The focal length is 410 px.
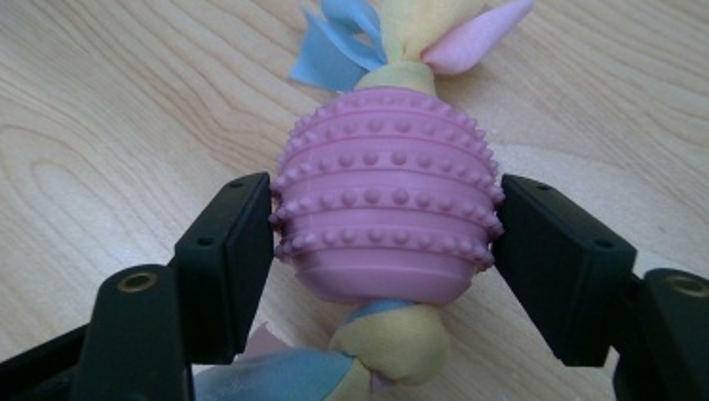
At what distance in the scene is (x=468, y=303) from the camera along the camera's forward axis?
136mm

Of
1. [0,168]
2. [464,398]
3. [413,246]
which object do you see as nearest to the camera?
[413,246]

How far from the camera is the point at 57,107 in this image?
0.509ft

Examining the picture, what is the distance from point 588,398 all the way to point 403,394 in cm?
5.7

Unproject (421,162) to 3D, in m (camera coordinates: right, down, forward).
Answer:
(0.012, -0.007, 0.075)

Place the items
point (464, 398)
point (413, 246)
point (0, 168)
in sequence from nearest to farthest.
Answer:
point (413, 246), point (464, 398), point (0, 168)

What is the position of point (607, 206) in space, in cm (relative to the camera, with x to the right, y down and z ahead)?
(8.5, 0.2, 14.0)

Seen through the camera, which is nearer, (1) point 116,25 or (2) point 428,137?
(2) point 428,137

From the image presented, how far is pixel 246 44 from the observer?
0.16 m

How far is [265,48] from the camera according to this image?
156 mm

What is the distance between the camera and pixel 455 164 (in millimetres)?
78

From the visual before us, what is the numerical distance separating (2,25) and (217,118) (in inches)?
3.99

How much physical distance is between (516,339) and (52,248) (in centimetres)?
16.1

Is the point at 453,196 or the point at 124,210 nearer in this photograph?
the point at 453,196

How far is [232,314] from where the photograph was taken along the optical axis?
0.07m

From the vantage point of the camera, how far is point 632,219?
138 millimetres

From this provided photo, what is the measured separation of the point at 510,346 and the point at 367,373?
7.4 centimetres

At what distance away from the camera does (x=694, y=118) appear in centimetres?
14.4

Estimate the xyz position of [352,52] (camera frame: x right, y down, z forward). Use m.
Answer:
(-0.001, -0.048, 0.132)

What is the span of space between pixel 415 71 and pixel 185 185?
0.303 feet

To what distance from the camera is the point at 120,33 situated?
0.526 ft

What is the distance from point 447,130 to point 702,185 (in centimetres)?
11.8

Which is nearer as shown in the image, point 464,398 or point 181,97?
point 464,398
